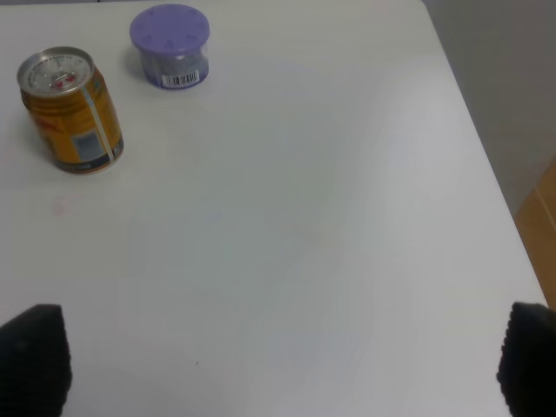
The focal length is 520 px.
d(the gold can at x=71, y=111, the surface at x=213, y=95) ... 16.0 centimeters
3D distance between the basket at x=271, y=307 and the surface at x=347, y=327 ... not in the image
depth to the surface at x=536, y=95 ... 88.5 centimeters
